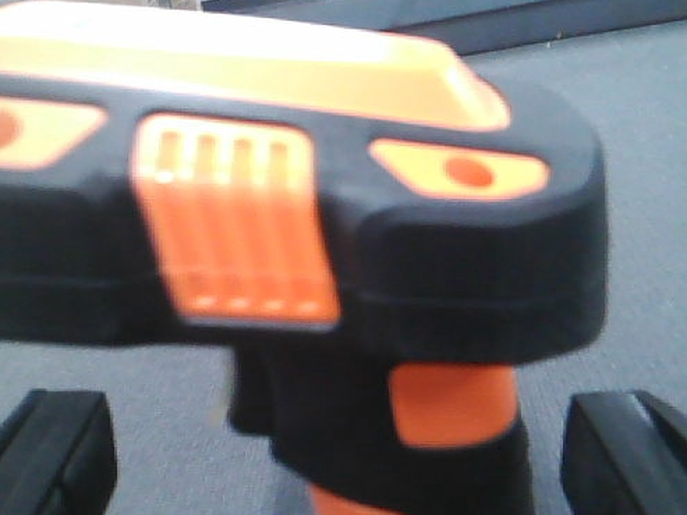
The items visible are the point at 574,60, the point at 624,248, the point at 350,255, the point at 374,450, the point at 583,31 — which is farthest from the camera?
the point at 583,31

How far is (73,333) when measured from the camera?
7.7cm

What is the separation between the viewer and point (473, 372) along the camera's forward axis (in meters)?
0.087

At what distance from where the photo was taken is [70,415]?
0.100m

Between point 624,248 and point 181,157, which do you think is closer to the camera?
point 181,157

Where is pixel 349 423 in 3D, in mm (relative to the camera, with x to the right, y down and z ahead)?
(1, 25, 102)

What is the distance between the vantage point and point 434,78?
0.079 m

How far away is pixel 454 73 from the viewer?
8.2cm

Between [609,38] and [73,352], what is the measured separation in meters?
0.564

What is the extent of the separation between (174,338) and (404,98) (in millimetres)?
39

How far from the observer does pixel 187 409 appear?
297 millimetres

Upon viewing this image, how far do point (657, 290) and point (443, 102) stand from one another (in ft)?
0.889

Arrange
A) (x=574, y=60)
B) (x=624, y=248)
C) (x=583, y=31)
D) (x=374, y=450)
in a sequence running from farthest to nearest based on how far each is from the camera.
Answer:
(x=583, y=31) → (x=574, y=60) → (x=624, y=248) → (x=374, y=450)

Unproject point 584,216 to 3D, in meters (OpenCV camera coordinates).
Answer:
(0.027, -0.005, 0.078)

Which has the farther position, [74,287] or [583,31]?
[583,31]

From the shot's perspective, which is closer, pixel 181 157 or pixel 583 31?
pixel 181 157

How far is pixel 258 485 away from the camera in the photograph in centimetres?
25.3

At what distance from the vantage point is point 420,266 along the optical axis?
0.067 meters

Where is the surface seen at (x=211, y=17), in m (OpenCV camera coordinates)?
(-0.018, -0.034, 0.096)

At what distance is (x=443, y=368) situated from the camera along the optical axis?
3.41 inches

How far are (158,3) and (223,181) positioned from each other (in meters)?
0.819
